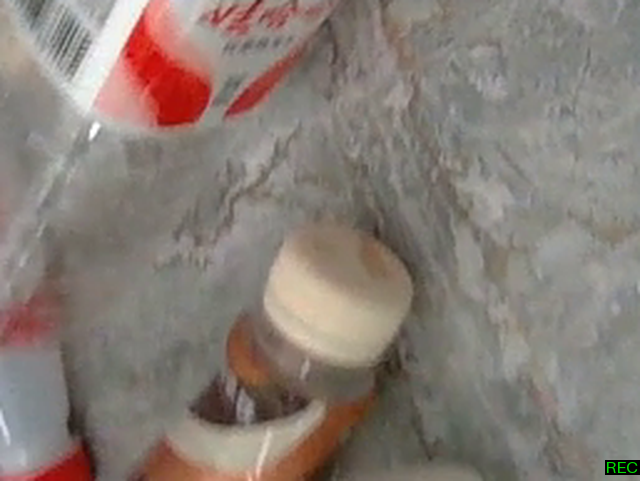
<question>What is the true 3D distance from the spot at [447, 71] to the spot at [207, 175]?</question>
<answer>8.9 centimeters</answer>
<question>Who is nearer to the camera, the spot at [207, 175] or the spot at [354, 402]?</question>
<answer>the spot at [354, 402]</answer>
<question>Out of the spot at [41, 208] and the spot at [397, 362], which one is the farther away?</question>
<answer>the spot at [41, 208]</answer>
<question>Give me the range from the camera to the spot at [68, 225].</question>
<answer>33.0 centimeters</answer>
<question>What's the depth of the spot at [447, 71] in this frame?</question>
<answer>21.3 centimeters</answer>
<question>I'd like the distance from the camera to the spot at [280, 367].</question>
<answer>22.2 centimeters</answer>
